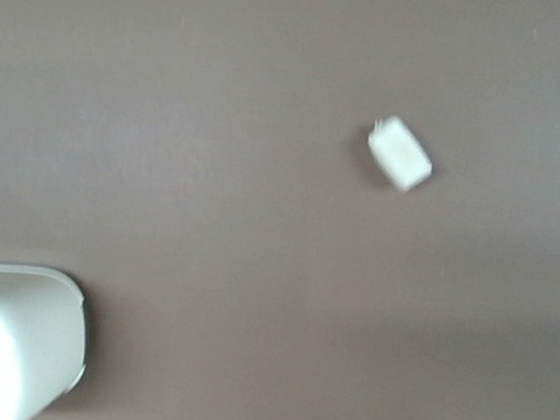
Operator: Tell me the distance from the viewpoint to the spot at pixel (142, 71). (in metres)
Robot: approx. 0.606 m
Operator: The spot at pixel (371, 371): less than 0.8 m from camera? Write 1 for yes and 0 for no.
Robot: 1
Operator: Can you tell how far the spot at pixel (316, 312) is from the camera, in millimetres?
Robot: approx. 608 mm
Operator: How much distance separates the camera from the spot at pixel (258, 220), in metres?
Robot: approx. 0.607 m
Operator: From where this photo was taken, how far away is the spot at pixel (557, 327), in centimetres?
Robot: approx. 60.3 cm
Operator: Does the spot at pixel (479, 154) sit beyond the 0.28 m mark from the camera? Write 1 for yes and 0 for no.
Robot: 1
